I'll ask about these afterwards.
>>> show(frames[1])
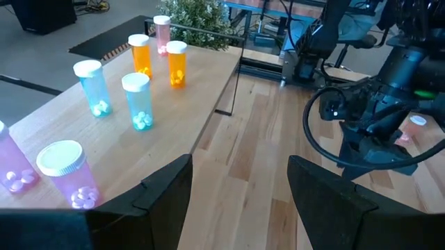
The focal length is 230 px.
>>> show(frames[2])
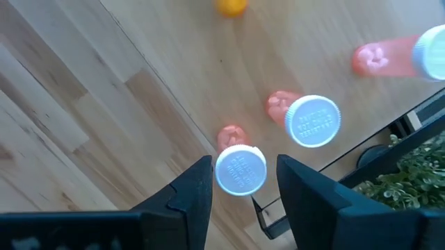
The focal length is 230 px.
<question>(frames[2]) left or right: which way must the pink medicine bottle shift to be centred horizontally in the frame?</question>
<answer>left</answer>
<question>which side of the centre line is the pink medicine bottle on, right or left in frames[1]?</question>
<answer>left</answer>
